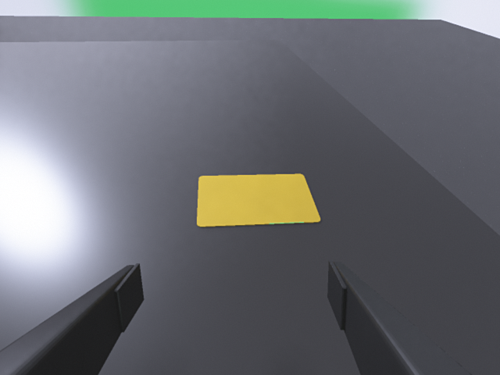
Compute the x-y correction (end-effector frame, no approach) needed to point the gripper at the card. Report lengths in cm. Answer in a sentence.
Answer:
Move 0.8 cm to the right and 0.4 cm up to align with the card.
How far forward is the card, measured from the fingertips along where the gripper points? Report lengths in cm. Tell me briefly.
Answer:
10.5 cm.
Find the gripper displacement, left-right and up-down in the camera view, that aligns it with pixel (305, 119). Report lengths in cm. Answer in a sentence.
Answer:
I'd say 6.3 cm to the right and 6.1 cm up.
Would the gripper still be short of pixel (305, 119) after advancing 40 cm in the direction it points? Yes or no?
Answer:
no
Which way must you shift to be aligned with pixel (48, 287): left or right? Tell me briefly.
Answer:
Left, no doubt.
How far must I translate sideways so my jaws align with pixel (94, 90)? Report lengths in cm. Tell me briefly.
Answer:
For pixel (94, 90): 18.2 cm to the left.
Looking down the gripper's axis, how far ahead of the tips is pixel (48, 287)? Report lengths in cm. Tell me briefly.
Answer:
About 3.4 cm.
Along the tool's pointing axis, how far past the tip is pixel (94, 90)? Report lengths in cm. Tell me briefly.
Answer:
25.6 cm along the approach axis.
